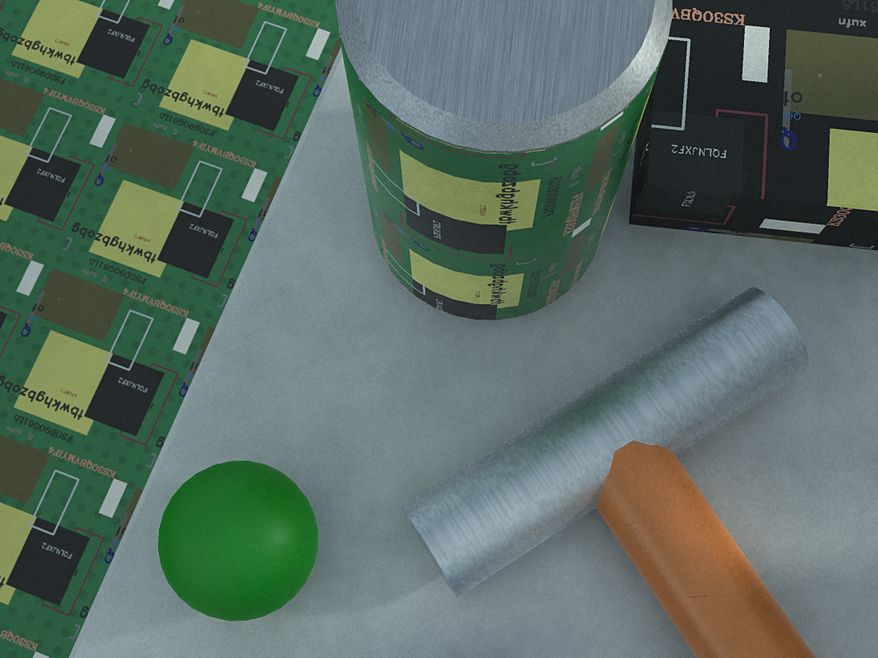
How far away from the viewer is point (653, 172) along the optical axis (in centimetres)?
32.6

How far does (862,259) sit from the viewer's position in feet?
1.149

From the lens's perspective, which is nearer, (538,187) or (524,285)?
(538,187)

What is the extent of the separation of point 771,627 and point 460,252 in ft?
0.387

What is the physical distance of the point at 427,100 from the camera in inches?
9.10

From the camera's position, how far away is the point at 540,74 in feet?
0.763

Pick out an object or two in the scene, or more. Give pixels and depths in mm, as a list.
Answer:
- hammer [636, 480]: 308 mm
- ball [238, 540]: 291 mm

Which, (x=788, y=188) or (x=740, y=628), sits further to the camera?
(x=788, y=188)

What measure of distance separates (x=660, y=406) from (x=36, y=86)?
1199 mm

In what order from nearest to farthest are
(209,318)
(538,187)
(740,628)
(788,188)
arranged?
(538,187) < (740,628) < (788,188) < (209,318)

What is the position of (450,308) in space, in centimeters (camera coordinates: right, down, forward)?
(0.3, -0.6, 33.7)

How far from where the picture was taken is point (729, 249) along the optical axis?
35.1 centimetres

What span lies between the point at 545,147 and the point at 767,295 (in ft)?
0.374

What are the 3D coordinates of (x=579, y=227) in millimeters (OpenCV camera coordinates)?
(33, -24, 290)

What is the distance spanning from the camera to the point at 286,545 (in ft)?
0.972

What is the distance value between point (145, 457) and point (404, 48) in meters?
1.071

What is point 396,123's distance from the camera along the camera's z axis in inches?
9.37

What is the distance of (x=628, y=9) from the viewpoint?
0.236 meters
